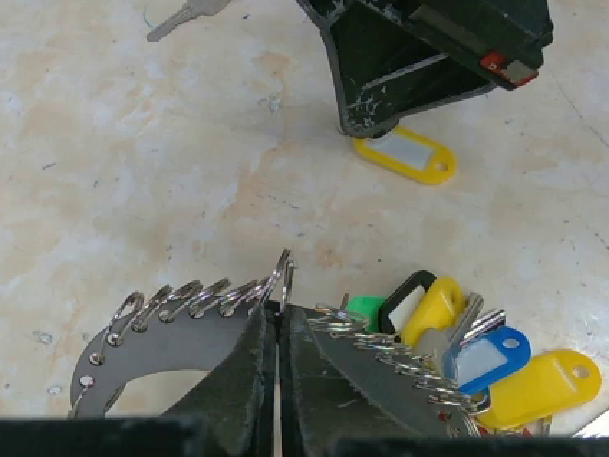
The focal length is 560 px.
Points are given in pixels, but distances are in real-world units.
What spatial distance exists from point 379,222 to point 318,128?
58 mm

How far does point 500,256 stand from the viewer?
0.235 m

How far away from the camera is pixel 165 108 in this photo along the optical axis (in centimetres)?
28.9

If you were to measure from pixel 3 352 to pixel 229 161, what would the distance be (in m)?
0.134

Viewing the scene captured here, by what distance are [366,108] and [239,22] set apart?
0.115 metres

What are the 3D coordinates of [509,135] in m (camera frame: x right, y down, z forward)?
(0.092, -0.042, 0.260)

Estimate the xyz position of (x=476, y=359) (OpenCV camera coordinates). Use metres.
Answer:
(0.065, 0.050, 0.213)

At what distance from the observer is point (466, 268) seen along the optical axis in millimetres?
235

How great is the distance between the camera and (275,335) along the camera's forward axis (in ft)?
0.424

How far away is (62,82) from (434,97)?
20.5 cm

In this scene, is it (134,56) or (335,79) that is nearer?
(335,79)

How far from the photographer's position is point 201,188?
0.265 meters

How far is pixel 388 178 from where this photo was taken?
10.12 inches

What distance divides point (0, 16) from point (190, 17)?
12.3cm

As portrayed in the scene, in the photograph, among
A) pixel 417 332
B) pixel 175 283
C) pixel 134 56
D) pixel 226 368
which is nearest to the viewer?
pixel 226 368

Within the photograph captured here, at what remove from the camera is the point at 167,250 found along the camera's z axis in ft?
0.831

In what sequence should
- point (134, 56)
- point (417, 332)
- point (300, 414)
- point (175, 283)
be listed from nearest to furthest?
point (300, 414)
point (417, 332)
point (175, 283)
point (134, 56)

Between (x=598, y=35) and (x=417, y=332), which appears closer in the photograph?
(x=417, y=332)

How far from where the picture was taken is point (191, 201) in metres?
0.263

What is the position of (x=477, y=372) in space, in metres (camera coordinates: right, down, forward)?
(0.064, 0.054, 0.210)

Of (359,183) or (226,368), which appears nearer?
(226,368)

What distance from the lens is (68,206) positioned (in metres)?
0.270

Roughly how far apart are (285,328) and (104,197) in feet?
0.551
